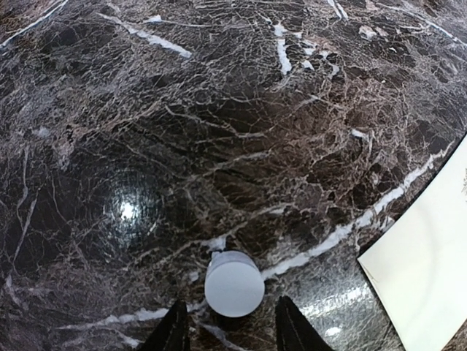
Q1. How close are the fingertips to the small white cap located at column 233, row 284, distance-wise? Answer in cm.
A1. Something like 1.4 cm.

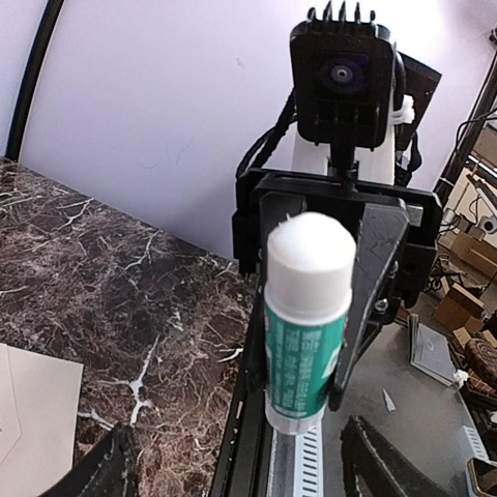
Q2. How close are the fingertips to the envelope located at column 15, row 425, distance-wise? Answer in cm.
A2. Something like 28.3 cm.

